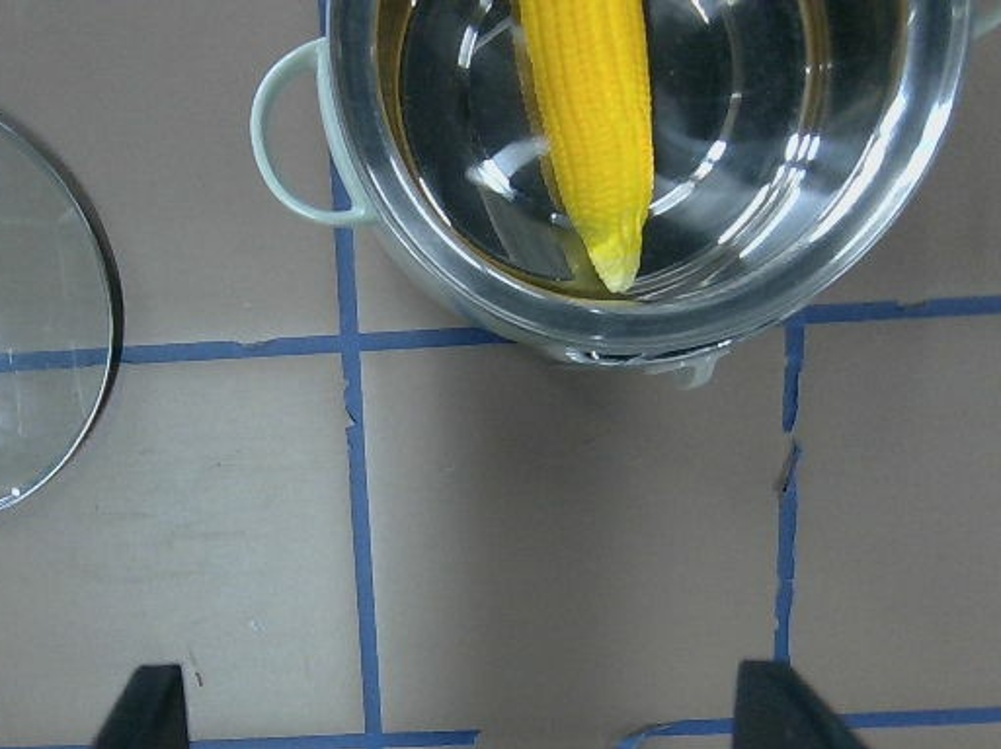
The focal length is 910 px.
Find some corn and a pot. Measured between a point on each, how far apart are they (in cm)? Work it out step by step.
Corn: pixel (586, 43), depth ≈ 37.9 cm
Pot: pixel (802, 112), depth ≈ 40.9 cm
Offset in the image plane ≈ 10.5 cm
Depth offset = 40.9 − 37.9 = 3.0 cm
Total distance = √(offset in the image plane² + depth offset²) = √(10.5² + 3.0²) = 10.9 cm
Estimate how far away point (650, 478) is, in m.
0.514
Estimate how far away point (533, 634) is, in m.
0.535
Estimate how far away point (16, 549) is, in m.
0.532
